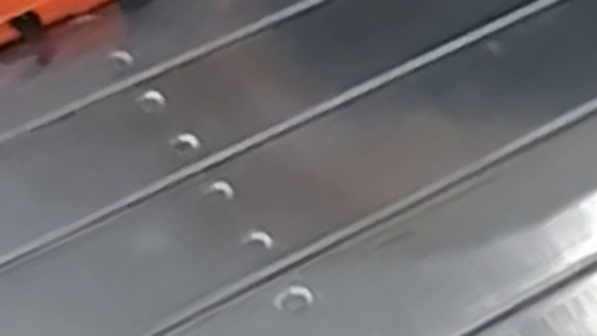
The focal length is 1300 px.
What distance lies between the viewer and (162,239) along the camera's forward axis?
879 millimetres

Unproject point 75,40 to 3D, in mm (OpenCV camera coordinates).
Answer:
(-171, -98, 989)

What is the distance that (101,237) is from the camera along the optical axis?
0.880 m

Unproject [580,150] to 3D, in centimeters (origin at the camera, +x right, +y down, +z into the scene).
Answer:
(19.6, -1.3, 93.3)

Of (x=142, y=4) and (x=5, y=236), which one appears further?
(x=142, y=4)

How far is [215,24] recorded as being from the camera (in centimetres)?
101.3

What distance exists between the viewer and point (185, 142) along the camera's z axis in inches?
36.22

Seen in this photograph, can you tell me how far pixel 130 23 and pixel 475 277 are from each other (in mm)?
335

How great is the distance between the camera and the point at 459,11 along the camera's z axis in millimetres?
1018

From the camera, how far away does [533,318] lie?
2.771ft

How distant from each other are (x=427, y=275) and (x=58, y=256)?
244mm

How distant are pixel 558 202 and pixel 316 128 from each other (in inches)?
6.84

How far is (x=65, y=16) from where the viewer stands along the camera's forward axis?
3.253 feet

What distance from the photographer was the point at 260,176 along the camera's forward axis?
913 mm

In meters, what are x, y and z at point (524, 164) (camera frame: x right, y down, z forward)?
(0.155, -0.003, 0.920)

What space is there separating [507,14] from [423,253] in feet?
0.805

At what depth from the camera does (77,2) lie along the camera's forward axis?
3.259 feet

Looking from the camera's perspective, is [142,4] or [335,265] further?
[142,4]

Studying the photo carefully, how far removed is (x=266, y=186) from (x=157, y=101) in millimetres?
112

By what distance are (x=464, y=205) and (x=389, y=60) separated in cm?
14.1

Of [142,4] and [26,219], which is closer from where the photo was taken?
[26,219]
